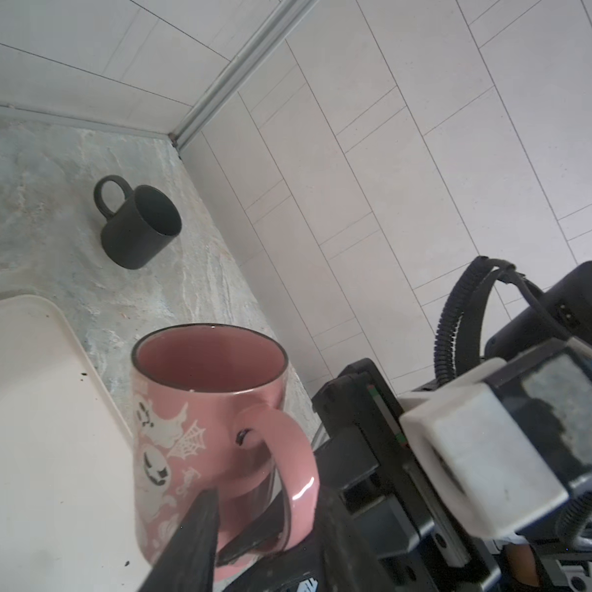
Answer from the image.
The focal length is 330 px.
**If the goal is clearance from the black mug seen at x=142, y=227, is the correct sideways move for the gripper right or left?**
Right

**Tell me if the pink mug seen at x=215, y=432 is on the left or right side of the fingertips as seen in the image.**
Left

**Picture the gripper moving 3 centimeters forward the way it points: would its fingertips end up past the pink mug seen at x=215, y=432?**
No

**Image-space vertical direction needed to move the black mug seen at x=142, y=227 onto the pink mug seen at x=215, y=432: up or down?**
Down

